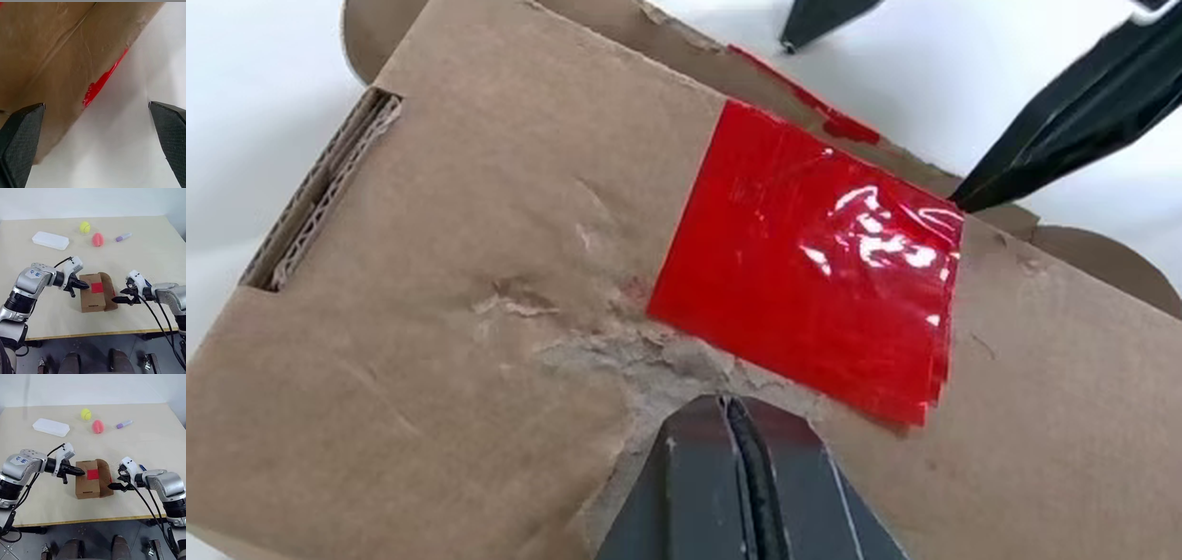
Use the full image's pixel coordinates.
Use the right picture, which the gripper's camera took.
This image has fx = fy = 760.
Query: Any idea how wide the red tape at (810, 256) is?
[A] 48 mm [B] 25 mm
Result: A
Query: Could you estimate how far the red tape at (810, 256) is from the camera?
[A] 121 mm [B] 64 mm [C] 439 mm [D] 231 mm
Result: A
